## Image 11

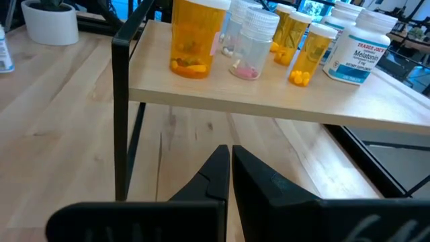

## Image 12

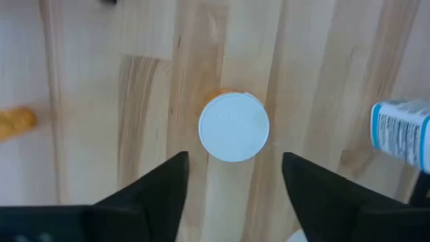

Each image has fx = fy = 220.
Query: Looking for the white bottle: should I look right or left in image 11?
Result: Right.
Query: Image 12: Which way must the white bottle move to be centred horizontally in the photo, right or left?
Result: Left.
